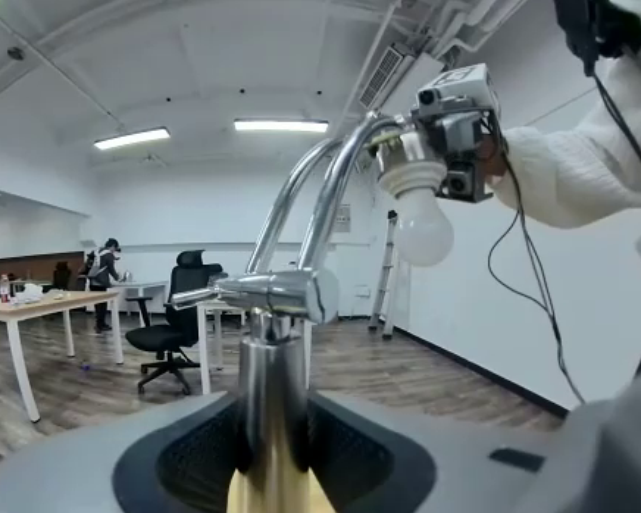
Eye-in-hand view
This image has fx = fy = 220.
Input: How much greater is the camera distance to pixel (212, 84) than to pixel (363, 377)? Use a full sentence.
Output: In this image, pixel (212, 84) is behind pixel (363, 377) by roughly 0.45 metres.
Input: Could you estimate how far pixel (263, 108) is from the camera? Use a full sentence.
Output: Pixel (263, 108) appears at a camera distance of 2.98 metres.
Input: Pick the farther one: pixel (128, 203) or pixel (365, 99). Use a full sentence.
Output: Measured from the camera, the farther of pixel (128, 203) and pixel (365, 99) is pixel (128, 203).
